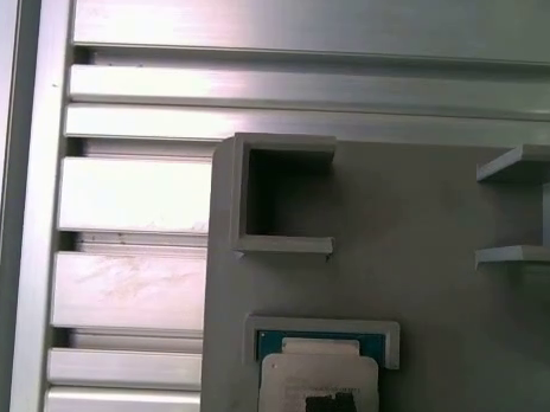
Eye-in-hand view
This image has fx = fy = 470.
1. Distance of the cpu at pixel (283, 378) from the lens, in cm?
16.5 centimeters
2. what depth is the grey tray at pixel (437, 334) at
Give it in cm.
18.1 centimeters
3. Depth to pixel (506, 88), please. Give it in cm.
19.9 centimeters
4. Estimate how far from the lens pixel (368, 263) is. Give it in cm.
18.6 centimeters
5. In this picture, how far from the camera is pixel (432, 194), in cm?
18.8 centimeters
